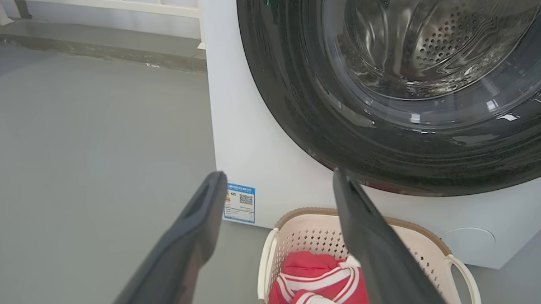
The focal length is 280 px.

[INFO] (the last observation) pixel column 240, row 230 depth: 23 inches
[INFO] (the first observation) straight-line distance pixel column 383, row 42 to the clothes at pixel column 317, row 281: 14 inches
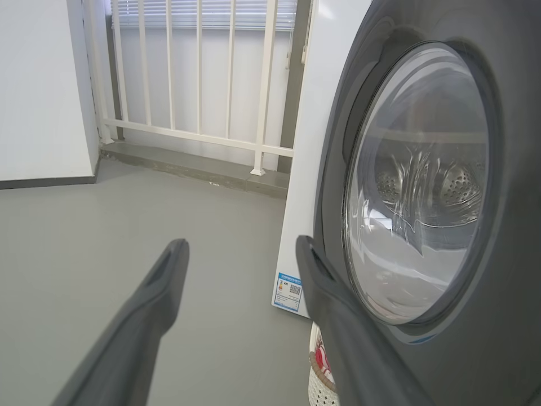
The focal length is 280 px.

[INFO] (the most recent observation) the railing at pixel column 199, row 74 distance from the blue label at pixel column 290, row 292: 43 inches
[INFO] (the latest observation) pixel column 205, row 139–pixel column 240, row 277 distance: 33 inches
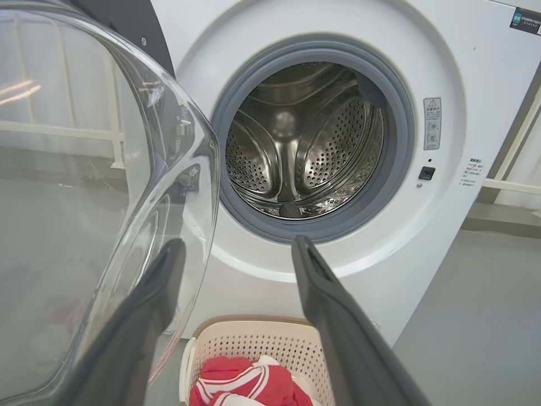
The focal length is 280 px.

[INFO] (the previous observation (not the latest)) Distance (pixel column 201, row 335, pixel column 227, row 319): 3 inches
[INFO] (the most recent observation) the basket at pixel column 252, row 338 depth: 22 inches
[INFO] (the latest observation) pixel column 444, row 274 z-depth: 39 inches
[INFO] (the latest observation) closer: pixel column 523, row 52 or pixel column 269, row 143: pixel column 523, row 52
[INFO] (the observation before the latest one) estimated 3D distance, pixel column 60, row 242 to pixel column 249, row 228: 26 inches
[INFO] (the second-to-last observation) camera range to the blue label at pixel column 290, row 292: 27 inches
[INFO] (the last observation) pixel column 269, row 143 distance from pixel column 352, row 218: 14 inches
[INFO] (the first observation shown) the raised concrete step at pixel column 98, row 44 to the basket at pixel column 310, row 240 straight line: 48 inches
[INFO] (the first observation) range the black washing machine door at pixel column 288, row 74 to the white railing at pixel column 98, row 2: 47 inches
